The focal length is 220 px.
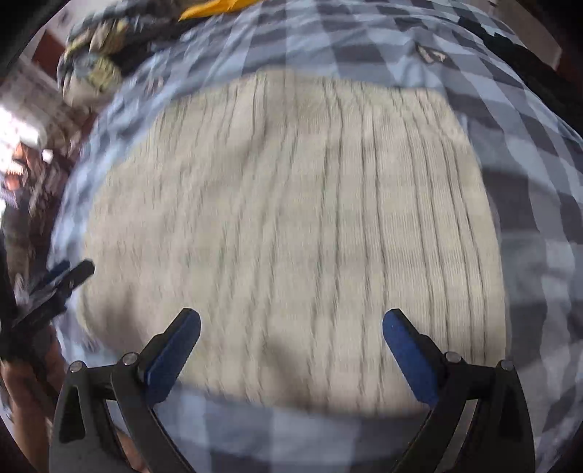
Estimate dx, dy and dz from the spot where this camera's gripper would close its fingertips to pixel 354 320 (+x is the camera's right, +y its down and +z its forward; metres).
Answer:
(0.048, 0.021, 0.038)

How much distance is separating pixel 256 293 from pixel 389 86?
0.928 ft

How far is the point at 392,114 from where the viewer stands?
18.5 centimetres

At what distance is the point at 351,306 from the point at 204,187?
0.627 feet

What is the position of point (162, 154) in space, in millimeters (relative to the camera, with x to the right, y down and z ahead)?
(-190, -136, 267)

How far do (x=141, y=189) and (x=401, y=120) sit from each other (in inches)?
12.88

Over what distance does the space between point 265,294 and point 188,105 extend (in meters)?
0.33

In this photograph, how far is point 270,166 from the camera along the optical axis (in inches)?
8.33

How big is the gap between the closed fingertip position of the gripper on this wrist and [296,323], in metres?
0.06

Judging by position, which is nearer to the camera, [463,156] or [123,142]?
[463,156]

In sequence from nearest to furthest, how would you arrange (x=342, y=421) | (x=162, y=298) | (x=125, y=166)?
(x=342, y=421)
(x=162, y=298)
(x=125, y=166)

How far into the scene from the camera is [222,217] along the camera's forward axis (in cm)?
21.2

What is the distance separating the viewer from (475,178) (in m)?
0.15

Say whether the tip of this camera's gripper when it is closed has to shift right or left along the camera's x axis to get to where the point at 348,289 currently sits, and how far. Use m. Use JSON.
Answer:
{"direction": "right", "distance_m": 0.044}

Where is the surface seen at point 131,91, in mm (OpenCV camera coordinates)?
(-497, -484, 427)

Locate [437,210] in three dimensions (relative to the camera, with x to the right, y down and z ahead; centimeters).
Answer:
(12.5, -3.3, 16.3)

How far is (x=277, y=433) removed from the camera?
0.16 m

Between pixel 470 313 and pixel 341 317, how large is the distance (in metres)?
0.12

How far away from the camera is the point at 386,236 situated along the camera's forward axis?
0.566ft

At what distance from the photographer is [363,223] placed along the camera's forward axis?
17.9 centimetres

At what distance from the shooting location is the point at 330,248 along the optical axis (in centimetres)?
18.3

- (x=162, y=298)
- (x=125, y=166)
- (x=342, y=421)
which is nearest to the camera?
(x=342, y=421)

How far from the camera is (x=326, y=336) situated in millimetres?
169

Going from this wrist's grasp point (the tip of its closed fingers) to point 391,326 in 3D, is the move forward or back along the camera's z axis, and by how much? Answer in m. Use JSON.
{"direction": "back", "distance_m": 0.033}

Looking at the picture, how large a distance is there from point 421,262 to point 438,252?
0.02m

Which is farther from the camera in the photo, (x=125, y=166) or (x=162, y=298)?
(x=125, y=166)
